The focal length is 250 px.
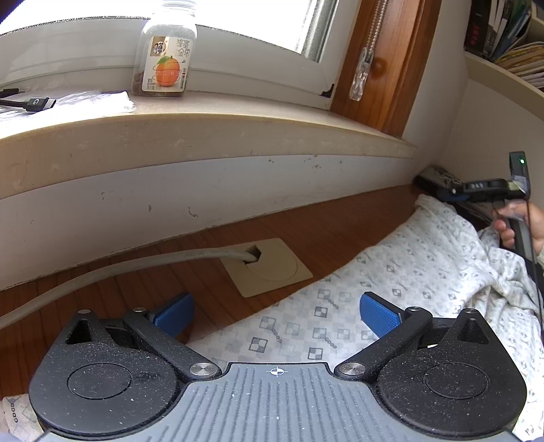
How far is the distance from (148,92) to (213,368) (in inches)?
7.37

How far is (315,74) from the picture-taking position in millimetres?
328

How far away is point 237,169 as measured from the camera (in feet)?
0.701

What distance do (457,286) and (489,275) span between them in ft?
0.158

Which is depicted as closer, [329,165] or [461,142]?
[329,165]

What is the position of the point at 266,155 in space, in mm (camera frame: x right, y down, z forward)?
(-7, -53, 174)

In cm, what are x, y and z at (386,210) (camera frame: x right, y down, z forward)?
(18.1, -3.4, 39.1)

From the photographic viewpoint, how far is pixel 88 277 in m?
0.122

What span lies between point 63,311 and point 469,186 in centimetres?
54.4

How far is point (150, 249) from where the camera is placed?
187 millimetres

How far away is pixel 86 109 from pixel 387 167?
464 millimetres

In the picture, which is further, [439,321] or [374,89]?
[374,89]

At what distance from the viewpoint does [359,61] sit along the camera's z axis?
1.044 ft

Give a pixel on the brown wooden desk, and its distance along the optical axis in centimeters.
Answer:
[306, 234], 26.7 centimeters

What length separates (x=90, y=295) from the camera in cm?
13.4

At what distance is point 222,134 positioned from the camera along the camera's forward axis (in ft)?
0.459

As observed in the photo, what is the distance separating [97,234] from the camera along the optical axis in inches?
5.97

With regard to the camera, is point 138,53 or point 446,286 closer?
point 138,53
